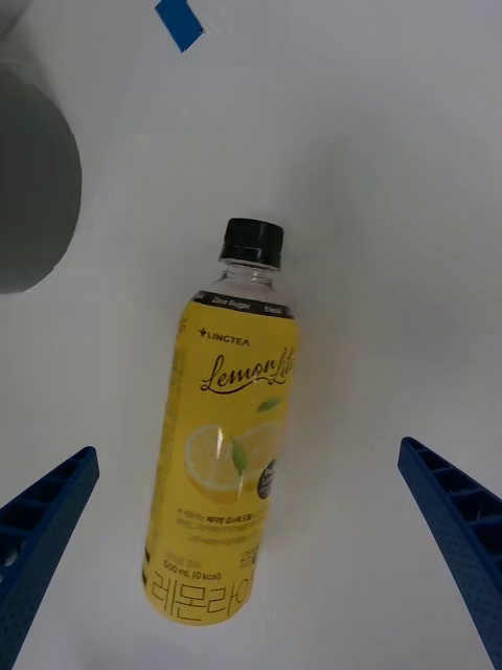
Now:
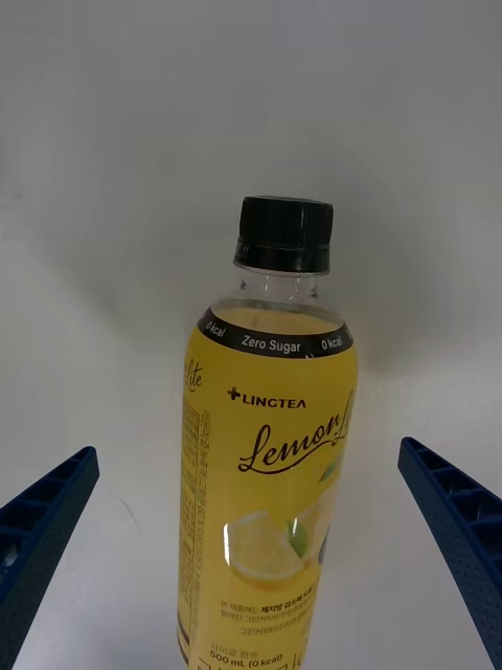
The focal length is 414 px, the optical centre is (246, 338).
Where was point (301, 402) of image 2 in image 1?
[246, 341]
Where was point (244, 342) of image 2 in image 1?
[213, 300]
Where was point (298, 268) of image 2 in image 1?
[257, 260]
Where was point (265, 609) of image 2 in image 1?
[209, 519]
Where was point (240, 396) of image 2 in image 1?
[206, 333]
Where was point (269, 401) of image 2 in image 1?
[224, 337]
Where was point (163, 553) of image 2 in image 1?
[145, 521]
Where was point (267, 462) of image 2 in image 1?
[220, 384]
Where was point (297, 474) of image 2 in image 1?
[240, 398]
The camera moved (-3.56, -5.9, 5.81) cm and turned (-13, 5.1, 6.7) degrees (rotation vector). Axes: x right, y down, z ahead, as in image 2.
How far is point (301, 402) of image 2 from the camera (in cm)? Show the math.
Match in image 1: (246, 341)
Lens distortion: small
With the camera's turn undone = (246, 341) rotated by (13, -5.1, -6.7) degrees = (203, 248)
Disparity in y = 248 - 402 = -154 px
Pixels from centre = 248 - 338 = -90 px
Depth = (focal length · move down - pixels from centre · move ahead) / disparity = (414 · (-5.9) - (-90) · 5.81) / (-154) = (-2442.6 - (-522.9)) / (-154) = -1919.7 / (-154) = 12.5 cm
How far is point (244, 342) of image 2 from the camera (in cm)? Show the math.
Match in image 1: (213, 300)
Lens distortion: small
With the camera's turn undone = (213, 300) rotated by (13, -5.1, -6.7) degrees = (163, 207)
Disparity in y = 207 - 342 = -135 px
Pixels from centre = 207 - 338 = -131 px
Depth = (focal length · move down - pixels from centre · move ahead) / disparity = (414 · (-5.9) - (-131) · 5.81) / (-135) = (-2442.6 - (-761.11)) / (-135) = -1681.49 / (-135) = 12.5 cm
